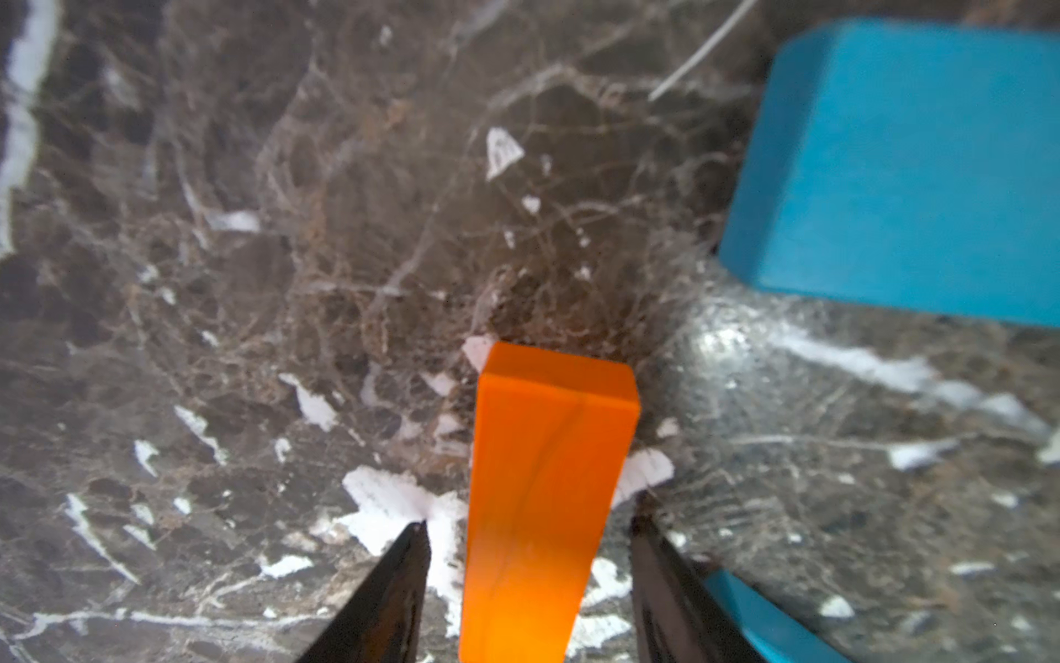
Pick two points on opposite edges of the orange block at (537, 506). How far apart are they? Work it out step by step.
Real size ≈ 2.9 cm
Edge pixels: (470, 501), (607, 512)
Size in the image = √((607 − 470)² + (512 − 501)²) = 137 px
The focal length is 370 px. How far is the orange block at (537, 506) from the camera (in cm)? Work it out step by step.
Depth = focal length × real size / size in the image = 370 × 2.9 / 137 = 7.8 cm
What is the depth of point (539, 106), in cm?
5.8
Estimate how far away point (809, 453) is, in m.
0.079
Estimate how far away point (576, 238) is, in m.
0.066
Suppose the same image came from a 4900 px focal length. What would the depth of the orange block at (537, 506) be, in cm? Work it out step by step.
Depth = focal length × real size / size in the image = 4900 × 2.9 / 137 = 103.7 cm
